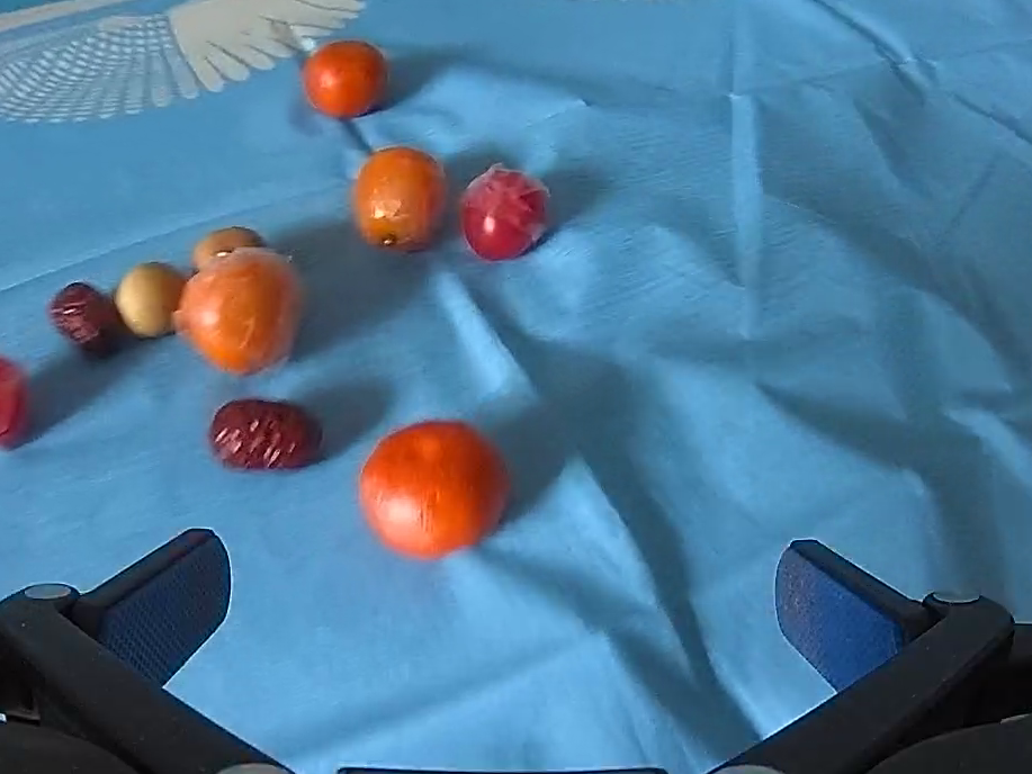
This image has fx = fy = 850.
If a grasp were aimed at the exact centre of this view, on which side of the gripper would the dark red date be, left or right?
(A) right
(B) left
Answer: B
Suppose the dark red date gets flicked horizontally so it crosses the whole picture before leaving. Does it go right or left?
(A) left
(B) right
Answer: B
